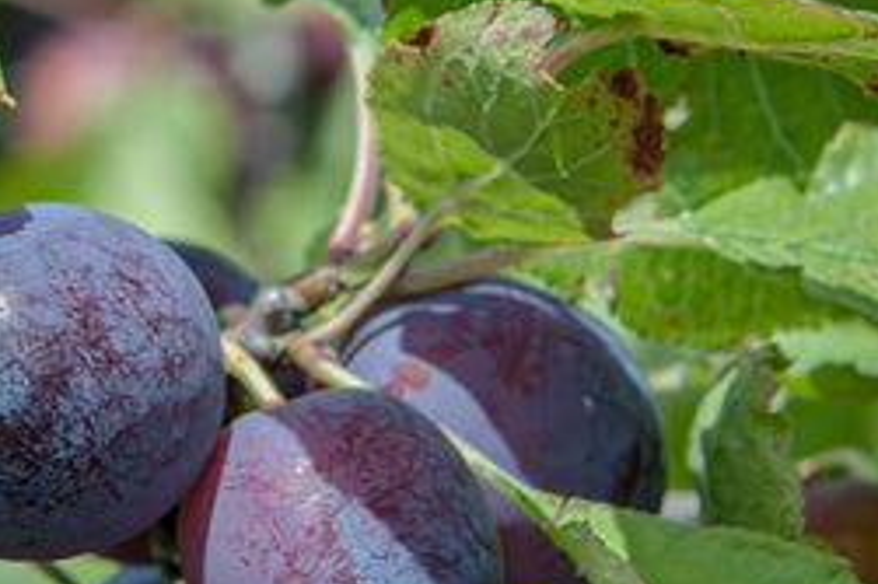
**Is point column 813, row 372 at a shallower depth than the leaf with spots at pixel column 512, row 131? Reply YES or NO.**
NO

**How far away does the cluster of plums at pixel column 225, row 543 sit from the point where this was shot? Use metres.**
Around 0.293 m

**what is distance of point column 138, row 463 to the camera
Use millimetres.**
Around 286 mm

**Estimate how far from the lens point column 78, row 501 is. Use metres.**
Around 0.284 m

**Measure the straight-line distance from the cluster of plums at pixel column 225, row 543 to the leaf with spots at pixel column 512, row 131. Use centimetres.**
Around 5.1 cm

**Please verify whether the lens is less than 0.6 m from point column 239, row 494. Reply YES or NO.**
YES

